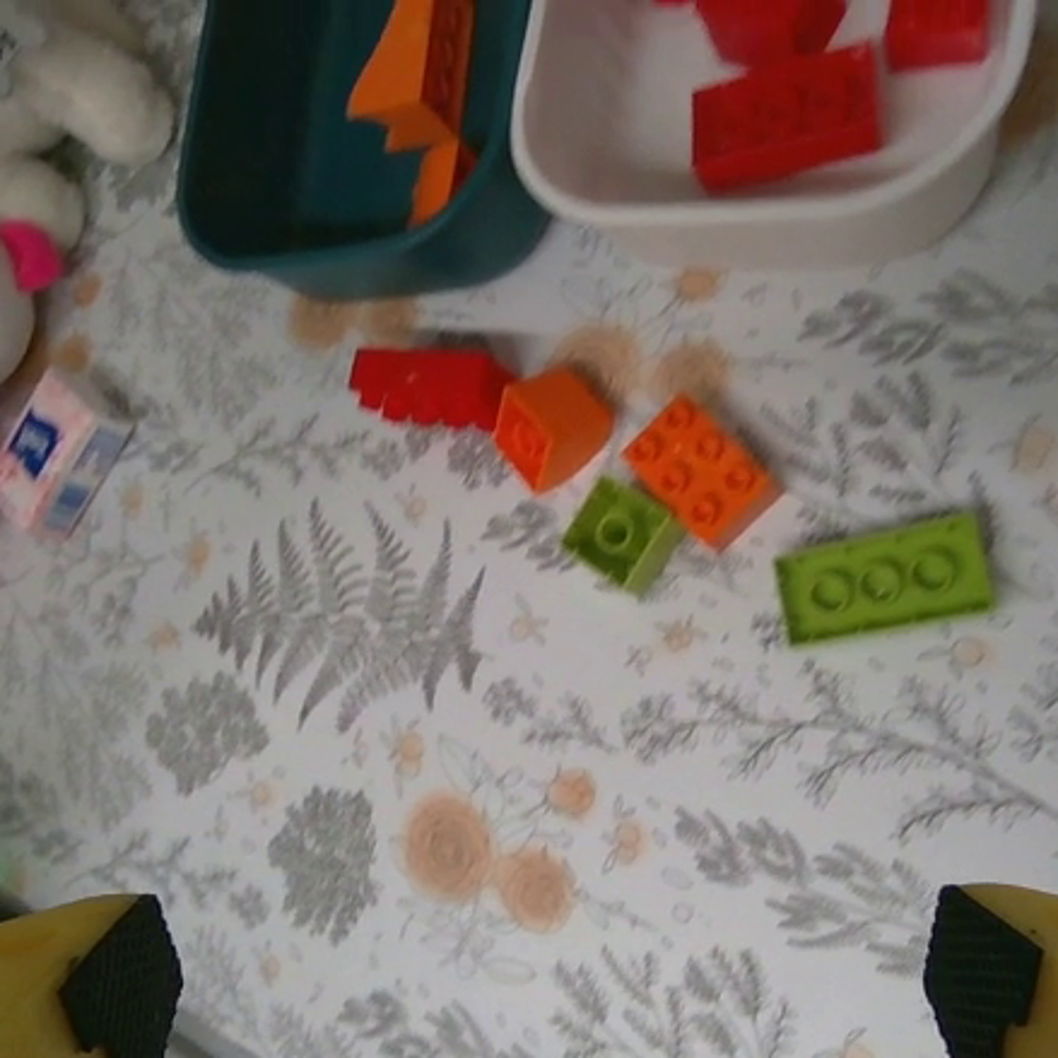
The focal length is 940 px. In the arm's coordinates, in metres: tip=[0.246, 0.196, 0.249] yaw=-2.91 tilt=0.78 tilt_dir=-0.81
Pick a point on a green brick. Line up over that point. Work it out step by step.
Green brick: at (912, 574)
Where the gripper would land: (880, 825)
Error right in the picture ≈ 0.018 m
Error up in the picture ≈ 0.077 m
Picture right, in the arm's axes = (cos(yaw), sin(yaw)) = (cos(-2.91), sin(-2.91)) = (-0.973, -0.230)
Picture up, in the arm's axes = (-sin(yaw), cos(yaw)) = (0.230, -0.973)
Move = error right × picture right + error up × picture up = 0.018 × (-0.973, -0.230) + 0.077 × (0.230, -0.973) = (0.000, -0.079) m
New position = tip + move = (0.246, 0.196) + (0.000, -0.079) = (0.246, 0.117) m
Distance to move = √(0.000² + (-0.079)²) = 0.079 m
Lined up before the move (within 0.02 m)? 0.079 ≥ 0.02, so no
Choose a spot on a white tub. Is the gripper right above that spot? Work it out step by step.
White tub: at (613, 68)
Where the gripper would land: (880, 825)
Error right in the picture ≈ -0.069 m
Error up in the picture ≈ 0.287 m
Picture right, in the arm's axes = (cos(yaw), sin(yaw)) = (cos(-2.91), sin(-2.91)) = (-0.973, -0.230)
Picture up, in the arm's axes = (-sin(yaw), cos(yaw)) = (0.230, -0.973)
Move = error right × picture right + error up × picture up = -0.069 × (-0.973, -0.230) + 0.287 × (0.230, -0.973) = (0.133, -0.263) m
New position = tip + move = (0.246, 0.196) + (0.133, -0.263) = (0.379, -0.067) m
Distance to move = √(0.133² + (-0.263)²) = 0.295 m
Lined up (within 0.02 m)? 0.295 ≥ 0.02, so no
